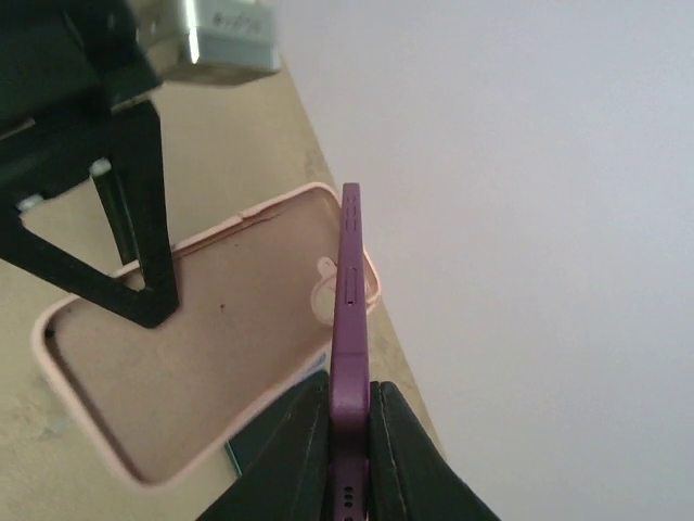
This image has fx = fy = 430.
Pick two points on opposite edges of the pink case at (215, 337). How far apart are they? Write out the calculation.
Real size ≈ 7.7 cm
Opposite edges: (173, 250), (254, 416)
Size in pixels = sqrt((254 - 173)^2 + (416 - 250)^2) = 185 px
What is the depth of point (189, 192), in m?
0.450
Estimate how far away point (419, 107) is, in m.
0.556
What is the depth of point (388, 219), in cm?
61.0
